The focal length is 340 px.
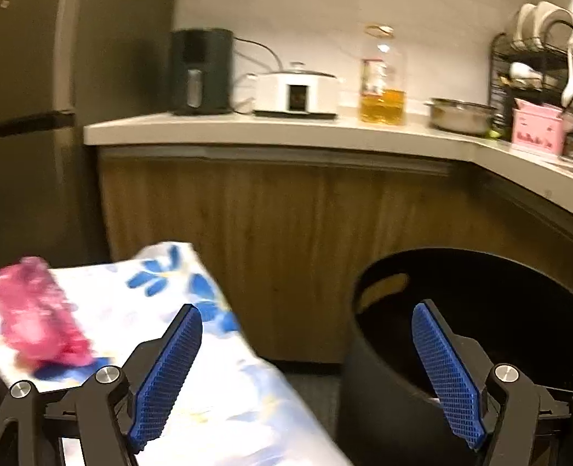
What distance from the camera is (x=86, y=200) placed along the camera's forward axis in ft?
2.570

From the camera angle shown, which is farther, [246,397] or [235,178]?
[235,178]

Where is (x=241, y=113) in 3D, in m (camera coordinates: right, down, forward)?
(-0.156, -0.407, 1.085)

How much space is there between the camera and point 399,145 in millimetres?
703

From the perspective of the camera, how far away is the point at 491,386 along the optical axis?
0.066 m

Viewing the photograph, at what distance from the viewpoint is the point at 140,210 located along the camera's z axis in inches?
32.79

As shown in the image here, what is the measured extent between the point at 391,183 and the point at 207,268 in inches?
20.47

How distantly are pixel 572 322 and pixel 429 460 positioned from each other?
192mm

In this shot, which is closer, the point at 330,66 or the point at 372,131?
the point at 372,131

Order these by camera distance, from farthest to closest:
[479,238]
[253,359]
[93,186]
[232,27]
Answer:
[232,27] → [93,186] → [479,238] → [253,359]

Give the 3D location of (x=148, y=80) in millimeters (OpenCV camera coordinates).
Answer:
(-500, -536, 1030)

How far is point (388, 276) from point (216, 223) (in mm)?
589

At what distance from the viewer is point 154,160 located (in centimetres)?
77.8

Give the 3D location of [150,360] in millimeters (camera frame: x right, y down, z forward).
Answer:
(-39, 36, 84)

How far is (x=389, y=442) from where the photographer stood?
0.570 feet

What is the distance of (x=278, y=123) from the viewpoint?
0.713 metres

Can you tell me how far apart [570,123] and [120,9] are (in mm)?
1471

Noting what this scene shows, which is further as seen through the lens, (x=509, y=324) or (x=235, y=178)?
(x=235, y=178)

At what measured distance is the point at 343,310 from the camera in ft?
2.949

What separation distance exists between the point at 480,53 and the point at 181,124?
1199 millimetres

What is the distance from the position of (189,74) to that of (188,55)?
8.7 centimetres

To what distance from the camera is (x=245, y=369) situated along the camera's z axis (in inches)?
10.40

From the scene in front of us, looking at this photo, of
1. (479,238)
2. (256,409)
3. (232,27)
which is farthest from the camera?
(232,27)
